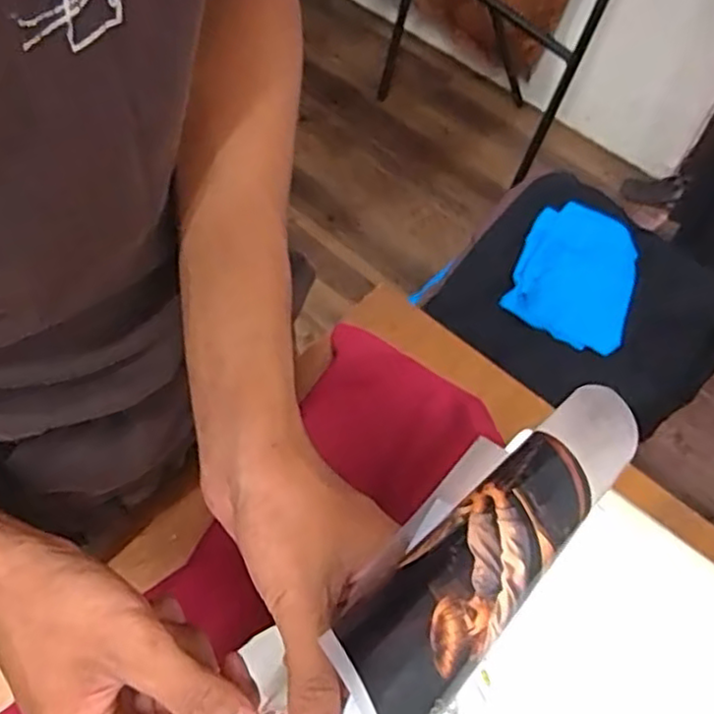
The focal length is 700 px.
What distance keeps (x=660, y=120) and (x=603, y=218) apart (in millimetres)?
994

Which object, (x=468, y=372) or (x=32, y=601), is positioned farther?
(x=468, y=372)

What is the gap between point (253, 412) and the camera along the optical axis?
30.2 centimetres

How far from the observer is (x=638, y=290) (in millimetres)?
1075

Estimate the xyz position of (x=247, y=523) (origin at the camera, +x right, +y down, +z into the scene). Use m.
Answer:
(-0.046, 0.070, 0.292)

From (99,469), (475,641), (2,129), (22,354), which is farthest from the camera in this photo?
(99,469)

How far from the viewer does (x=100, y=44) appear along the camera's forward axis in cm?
23.0

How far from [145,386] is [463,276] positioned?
0.734 m

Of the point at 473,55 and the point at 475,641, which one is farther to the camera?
the point at 473,55

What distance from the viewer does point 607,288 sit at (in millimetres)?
1034

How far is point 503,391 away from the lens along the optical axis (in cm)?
70.9

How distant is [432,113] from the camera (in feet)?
6.923

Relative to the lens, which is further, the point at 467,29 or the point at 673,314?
the point at 467,29

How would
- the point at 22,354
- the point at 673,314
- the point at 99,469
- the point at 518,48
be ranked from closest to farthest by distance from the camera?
the point at 22,354 → the point at 99,469 → the point at 673,314 → the point at 518,48

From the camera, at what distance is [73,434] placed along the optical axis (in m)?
0.406

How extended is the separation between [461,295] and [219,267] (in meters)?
0.725

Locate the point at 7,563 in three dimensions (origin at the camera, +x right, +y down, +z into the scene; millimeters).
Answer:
(-141, 83, 281)

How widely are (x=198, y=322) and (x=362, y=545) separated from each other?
0.129 m

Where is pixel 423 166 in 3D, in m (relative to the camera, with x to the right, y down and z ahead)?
(0.191, -0.547, 2.002)

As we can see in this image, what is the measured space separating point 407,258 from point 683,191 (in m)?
0.813

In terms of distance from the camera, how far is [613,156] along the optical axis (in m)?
2.030

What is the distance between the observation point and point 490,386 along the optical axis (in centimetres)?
71.4

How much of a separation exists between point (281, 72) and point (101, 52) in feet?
0.468
